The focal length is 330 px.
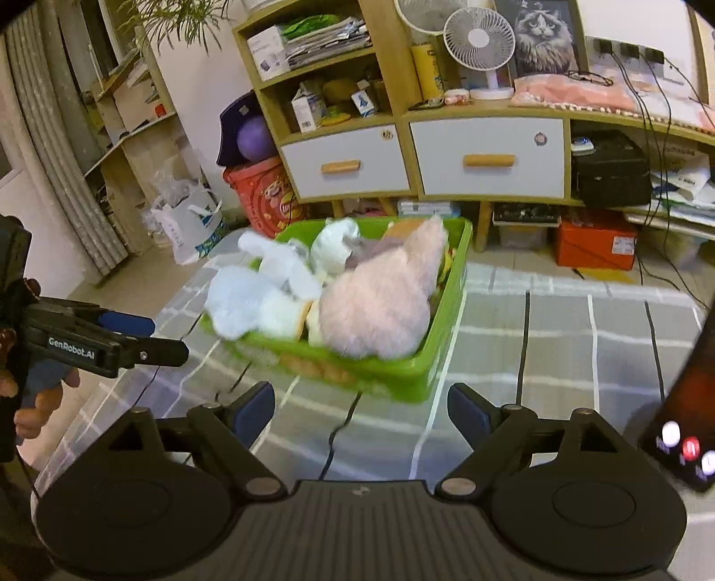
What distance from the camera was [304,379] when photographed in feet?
1.066

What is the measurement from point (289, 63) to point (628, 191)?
0.889m

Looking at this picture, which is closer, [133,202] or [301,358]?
[301,358]

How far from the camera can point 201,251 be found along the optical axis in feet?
4.753

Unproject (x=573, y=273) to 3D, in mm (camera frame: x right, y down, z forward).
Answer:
(570, -98, 753)

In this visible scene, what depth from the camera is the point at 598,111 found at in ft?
1.629

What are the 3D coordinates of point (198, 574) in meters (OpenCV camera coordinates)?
(-0.023, 0.038, 0.032)

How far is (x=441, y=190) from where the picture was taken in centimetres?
80.4

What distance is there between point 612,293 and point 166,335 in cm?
58.9

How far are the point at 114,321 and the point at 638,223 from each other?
103.0cm

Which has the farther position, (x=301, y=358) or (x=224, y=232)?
(x=224, y=232)

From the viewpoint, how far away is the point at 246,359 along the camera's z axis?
1.174 ft

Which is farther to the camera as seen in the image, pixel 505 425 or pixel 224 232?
pixel 224 232

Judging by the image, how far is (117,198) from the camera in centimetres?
162.6

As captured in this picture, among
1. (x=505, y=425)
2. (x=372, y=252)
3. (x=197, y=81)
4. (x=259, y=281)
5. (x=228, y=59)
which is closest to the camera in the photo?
(x=505, y=425)

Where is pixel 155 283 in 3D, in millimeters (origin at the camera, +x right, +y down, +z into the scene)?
(-1039, -135, 1466)

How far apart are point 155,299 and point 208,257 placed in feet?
1.069

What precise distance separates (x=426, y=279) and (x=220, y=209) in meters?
1.681

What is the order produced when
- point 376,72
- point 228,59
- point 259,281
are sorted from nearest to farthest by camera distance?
point 259,281 < point 376,72 < point 228,59

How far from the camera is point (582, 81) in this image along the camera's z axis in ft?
1.730

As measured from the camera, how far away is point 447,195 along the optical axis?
2.663 feet

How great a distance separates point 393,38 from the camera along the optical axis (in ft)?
2.089

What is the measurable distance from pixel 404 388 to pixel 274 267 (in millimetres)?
202
